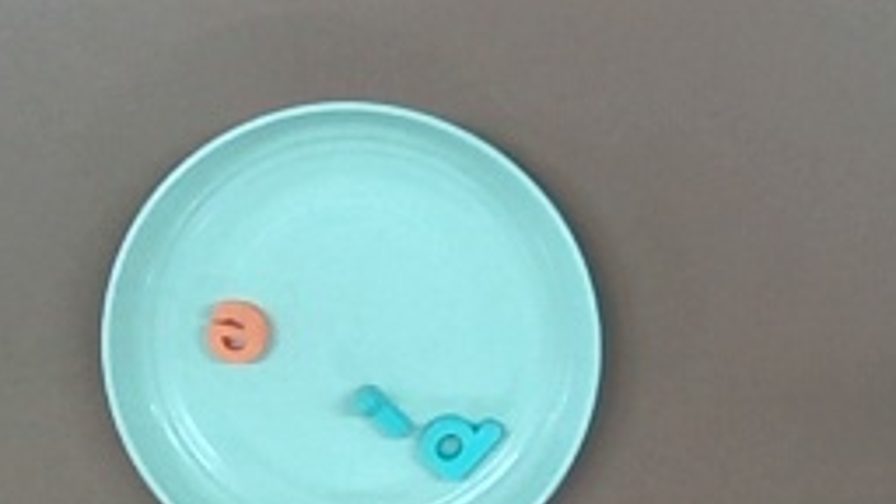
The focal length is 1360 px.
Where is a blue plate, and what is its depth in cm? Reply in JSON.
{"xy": [407, 418], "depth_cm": 56.3}
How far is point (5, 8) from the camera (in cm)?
54.6
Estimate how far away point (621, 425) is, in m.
0.569
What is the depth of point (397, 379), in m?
0.561
